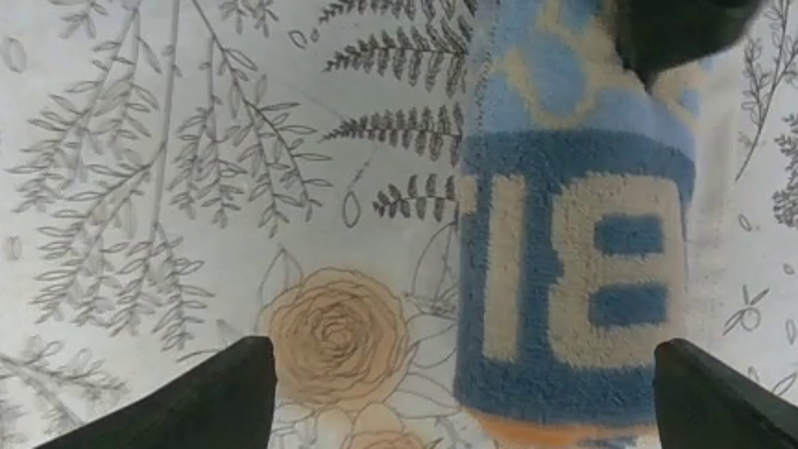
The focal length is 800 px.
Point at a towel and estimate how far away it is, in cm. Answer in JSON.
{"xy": [577, 152], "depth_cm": 16.6}
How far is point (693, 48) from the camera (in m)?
0.143
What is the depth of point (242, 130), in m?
0.207
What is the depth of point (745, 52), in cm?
23.6
